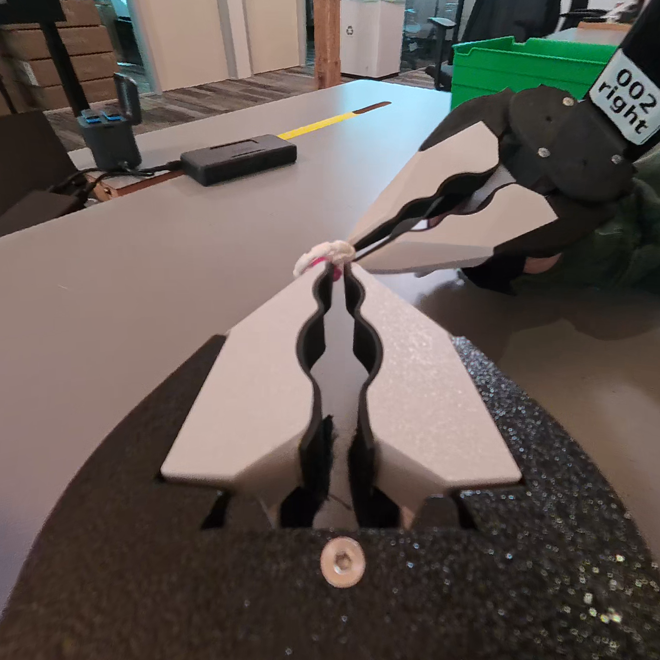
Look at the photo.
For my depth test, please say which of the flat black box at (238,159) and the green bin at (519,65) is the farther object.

green bin

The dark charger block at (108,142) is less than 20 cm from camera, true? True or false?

False

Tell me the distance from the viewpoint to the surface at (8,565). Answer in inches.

6.1

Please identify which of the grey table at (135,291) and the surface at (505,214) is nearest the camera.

surface at (505,214)

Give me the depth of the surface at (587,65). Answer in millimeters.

439

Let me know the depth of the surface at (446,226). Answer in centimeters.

16.3

